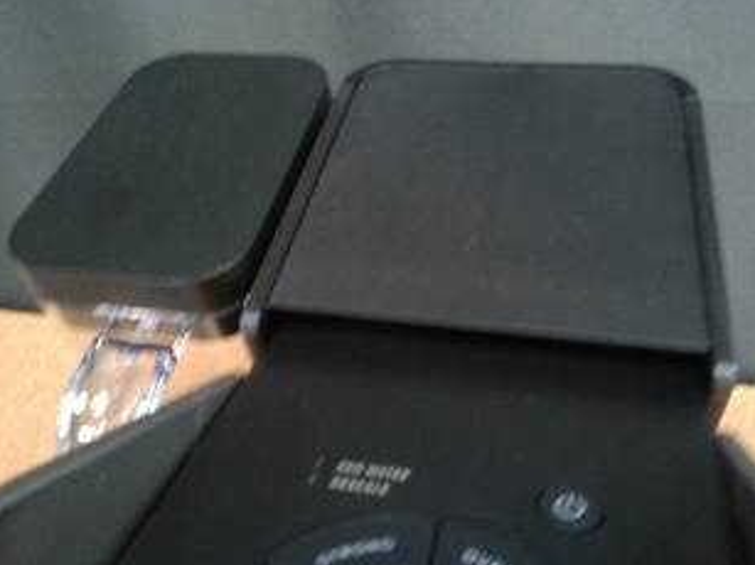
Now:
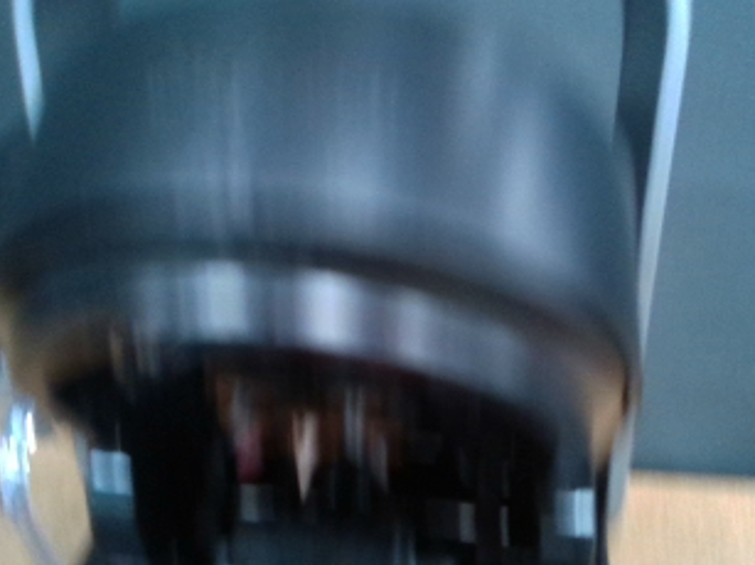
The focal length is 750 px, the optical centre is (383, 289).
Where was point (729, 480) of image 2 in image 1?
out of view
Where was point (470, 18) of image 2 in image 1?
out of view
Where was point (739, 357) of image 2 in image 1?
out of view
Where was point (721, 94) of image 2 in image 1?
out of view
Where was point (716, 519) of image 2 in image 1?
out of view
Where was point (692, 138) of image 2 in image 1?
out of view
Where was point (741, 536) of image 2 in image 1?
out of view
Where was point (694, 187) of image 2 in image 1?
out of view
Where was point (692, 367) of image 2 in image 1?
out of view
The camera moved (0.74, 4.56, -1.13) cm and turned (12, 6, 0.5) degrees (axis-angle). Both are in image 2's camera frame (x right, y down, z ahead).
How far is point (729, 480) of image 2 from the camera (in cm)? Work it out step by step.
In image 1: out of view, so can't triangulate
Estimated depth ≈ 53.3 cm
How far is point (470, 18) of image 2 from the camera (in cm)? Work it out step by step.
In image 1: out of view, so can't triangulate
Estimated depth ≈ 41.1 cm
